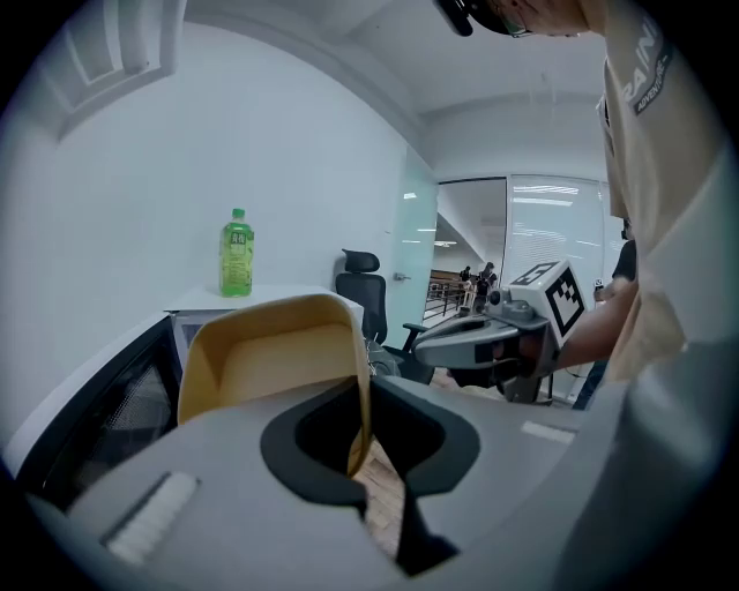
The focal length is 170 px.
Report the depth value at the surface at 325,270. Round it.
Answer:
Looks like 114 cm.
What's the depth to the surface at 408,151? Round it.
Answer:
Roughly 151 cm.
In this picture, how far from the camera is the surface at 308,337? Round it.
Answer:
It's roughly 14 cm from the lens.
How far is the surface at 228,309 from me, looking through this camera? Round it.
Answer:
Depth: 27 cm.
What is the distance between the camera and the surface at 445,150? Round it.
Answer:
Estimated at 180 cm.
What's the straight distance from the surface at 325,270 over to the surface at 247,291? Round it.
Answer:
78 cm or so.
